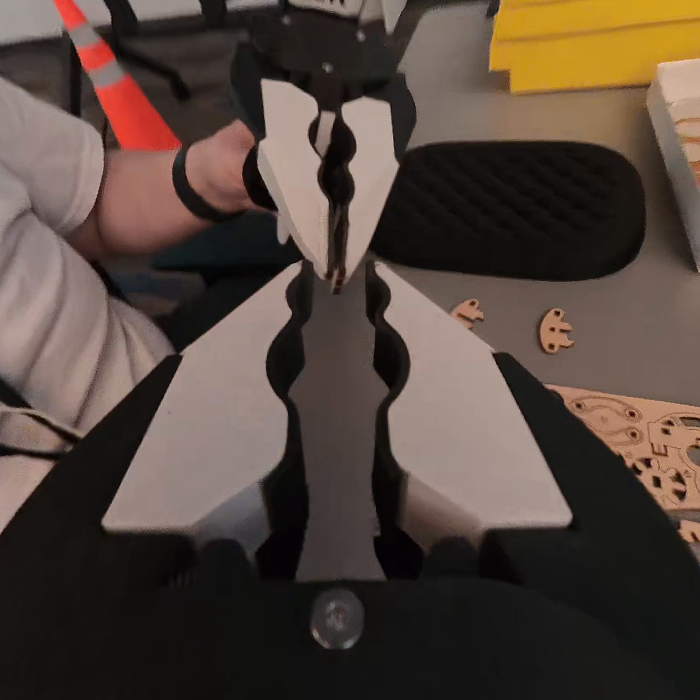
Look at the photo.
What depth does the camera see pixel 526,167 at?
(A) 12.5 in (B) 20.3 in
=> (A) 12.5 in
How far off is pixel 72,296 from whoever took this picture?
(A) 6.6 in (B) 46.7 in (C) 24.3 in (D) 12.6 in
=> (D) 12.6 in
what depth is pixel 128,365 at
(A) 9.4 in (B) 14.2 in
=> (B) 14.2 in
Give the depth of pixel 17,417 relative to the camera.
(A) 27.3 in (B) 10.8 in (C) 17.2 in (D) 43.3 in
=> (B) 10.8 in
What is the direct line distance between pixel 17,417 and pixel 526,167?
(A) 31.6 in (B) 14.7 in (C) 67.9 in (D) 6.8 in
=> (B) 14.7 in
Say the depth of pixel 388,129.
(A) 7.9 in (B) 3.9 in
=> (A) 7.9 in
